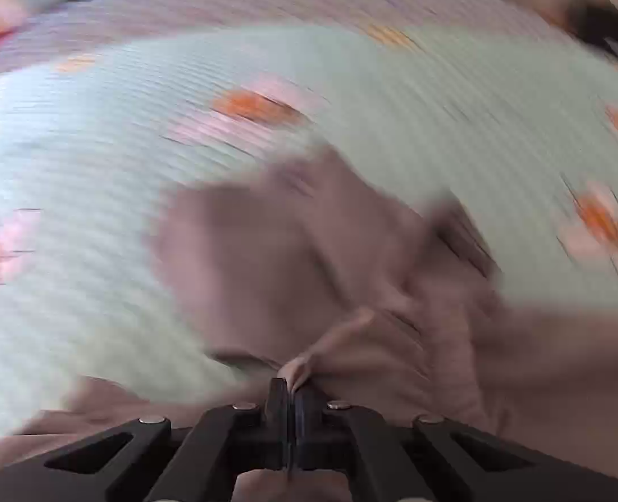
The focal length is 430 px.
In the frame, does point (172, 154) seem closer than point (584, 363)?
No

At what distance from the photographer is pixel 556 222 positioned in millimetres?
306

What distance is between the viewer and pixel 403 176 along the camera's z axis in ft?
1.121

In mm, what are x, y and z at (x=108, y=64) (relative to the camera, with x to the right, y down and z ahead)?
(-318, -311, 589)

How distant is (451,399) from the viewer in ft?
0.587

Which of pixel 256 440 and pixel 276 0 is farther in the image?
pixel 276 0

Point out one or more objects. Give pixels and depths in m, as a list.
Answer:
- bed (68, 138): 0.410 m
- mauve-brown garment (296, 263): 0.223 m

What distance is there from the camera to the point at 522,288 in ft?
0.840

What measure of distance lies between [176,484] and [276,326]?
14.0 centimetres

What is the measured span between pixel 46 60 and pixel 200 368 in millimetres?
808

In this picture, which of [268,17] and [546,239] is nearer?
[546,239]

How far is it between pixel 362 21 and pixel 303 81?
352 mm

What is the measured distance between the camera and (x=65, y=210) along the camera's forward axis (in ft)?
1.040

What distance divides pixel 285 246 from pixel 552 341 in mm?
159

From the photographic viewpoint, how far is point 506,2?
3.543 ft

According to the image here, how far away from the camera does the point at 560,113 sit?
469 millimetres

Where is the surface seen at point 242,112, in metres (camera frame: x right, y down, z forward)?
(-0.068, -0.146, 0.427)

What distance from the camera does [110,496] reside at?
5.8cm
